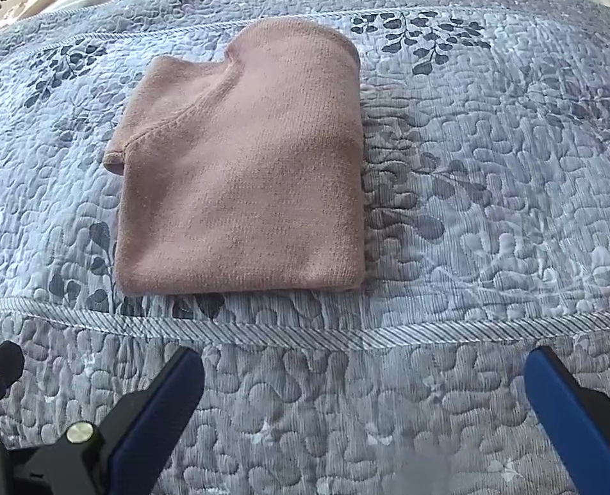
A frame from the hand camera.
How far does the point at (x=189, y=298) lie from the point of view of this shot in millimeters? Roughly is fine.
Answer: 325 millimetres
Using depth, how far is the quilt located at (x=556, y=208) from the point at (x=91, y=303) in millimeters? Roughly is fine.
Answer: 449 millimetres
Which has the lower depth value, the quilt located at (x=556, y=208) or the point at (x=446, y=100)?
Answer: The quilt located at (x=556, y=208)
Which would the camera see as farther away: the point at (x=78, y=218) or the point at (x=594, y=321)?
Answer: The point at (x=78, y=218)
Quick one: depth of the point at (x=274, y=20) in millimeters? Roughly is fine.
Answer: 363 millimetres
